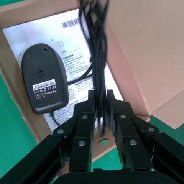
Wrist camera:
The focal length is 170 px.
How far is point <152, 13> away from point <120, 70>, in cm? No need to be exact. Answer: 12 cm
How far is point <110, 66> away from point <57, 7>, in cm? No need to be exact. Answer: 14 cm
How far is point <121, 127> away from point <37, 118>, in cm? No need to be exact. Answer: 19 cm
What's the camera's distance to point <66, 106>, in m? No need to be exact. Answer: 0.28 m
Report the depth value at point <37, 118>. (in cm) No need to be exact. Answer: 26 cm
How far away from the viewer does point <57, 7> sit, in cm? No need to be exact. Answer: 27 cm
